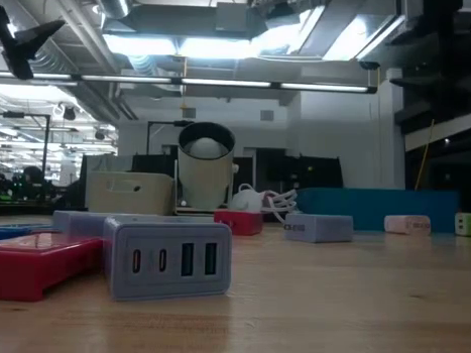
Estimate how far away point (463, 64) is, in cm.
43.9
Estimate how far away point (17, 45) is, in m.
0.463
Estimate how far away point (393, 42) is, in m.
0.515
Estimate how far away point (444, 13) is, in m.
0.434
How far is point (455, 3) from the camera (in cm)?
43.8
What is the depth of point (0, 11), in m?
0.444
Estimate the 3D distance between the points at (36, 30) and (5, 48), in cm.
5.1
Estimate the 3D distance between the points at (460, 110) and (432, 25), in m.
0.130
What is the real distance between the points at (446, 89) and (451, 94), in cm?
1.4
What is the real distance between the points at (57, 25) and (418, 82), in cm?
55.9
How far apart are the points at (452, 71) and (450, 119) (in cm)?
7.1
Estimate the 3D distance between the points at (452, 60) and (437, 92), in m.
0.057
